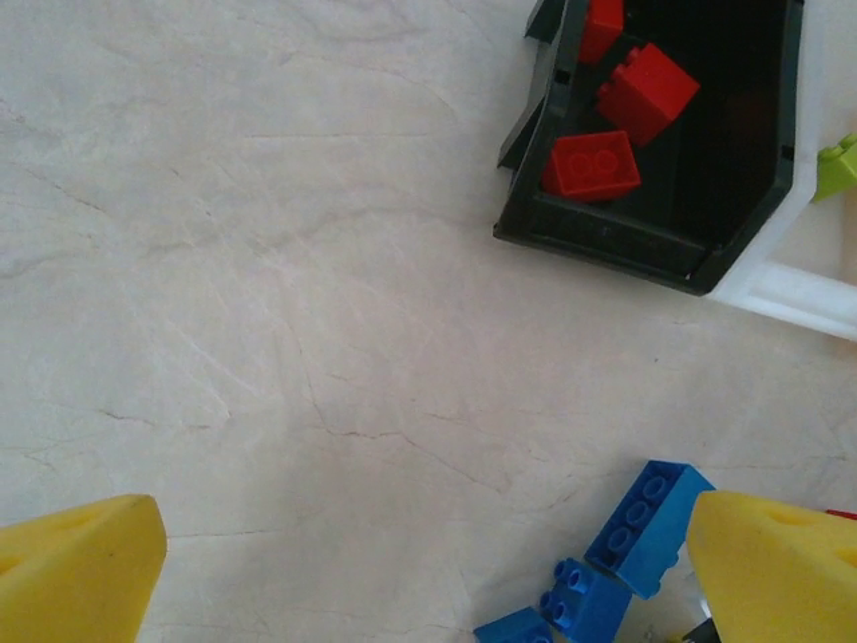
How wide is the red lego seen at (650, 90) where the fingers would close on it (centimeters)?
About 4.2 cm across.
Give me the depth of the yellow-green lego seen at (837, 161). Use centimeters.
31.2 cm, roughly.
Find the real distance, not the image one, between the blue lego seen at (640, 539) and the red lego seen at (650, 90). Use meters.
Looks like 0.235 m.
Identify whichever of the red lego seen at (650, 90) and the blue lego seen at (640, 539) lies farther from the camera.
The red lego is deeper.
